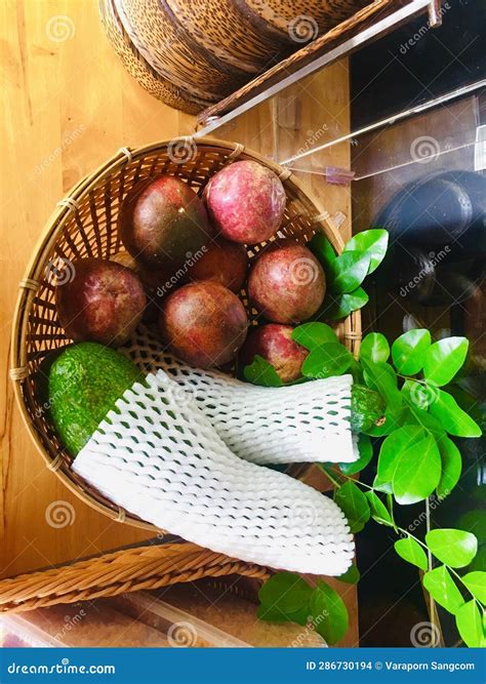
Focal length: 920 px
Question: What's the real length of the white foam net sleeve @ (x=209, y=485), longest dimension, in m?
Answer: 0.217

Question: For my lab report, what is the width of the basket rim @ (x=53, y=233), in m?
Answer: 0.272

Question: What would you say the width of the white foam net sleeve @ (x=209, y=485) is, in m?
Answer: 0.075

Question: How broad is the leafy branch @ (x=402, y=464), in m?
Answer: 0.128

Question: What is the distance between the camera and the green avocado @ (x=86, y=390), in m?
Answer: 0.685

